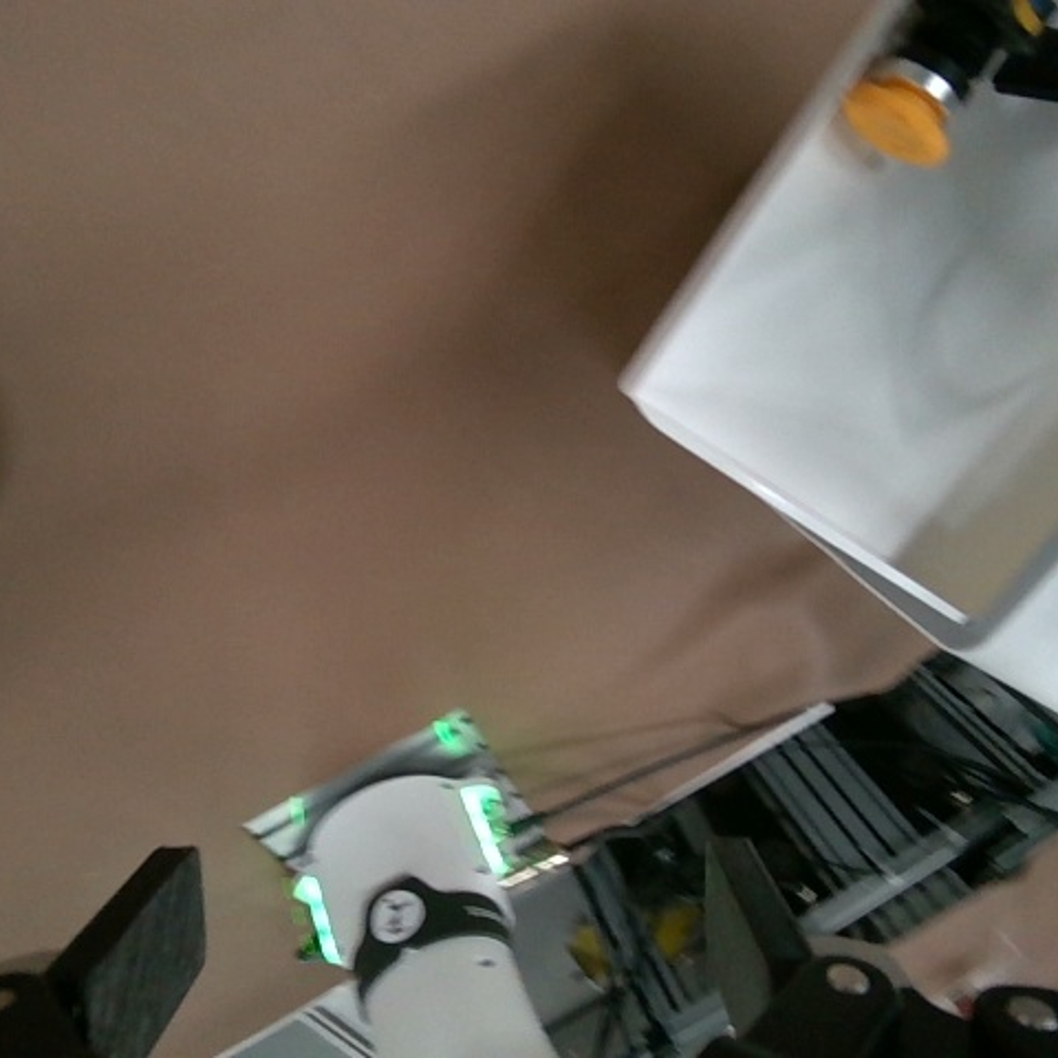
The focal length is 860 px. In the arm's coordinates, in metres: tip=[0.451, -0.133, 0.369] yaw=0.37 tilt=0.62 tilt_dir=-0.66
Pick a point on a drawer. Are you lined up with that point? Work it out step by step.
Drawer: pixel (948, 331)
Spot straight below the gripper: (245, 277)
Gap right in the picture: about 0.325 m
Gap up in the picture: about -0.020 m
Picture right, in the arm's axes = (cos(yaw), sin(yaw)) = (cos(0.37), sin(0.37)) = (0.932, 0.362)
Picture up, in the arm's axes = (-sin(yaw), cos(yaw)) = (-0.362, 0.932)
Move = gap right * picture right + gap up * picture up = 0.325 * (0.932, 0.362) + (-0.020) * (-0.362, 0.932) = (0.310, 0.099) m
New position = tip + move = (0.451, -0.133) + (0.310, 0.099) = (0.761, -0.034) m
Length of the move = sqrt(0.310^2 + 0.099^2) = 0.325 m
Lined up (within 0.02 m)? 0.325 >= 0.02, so no
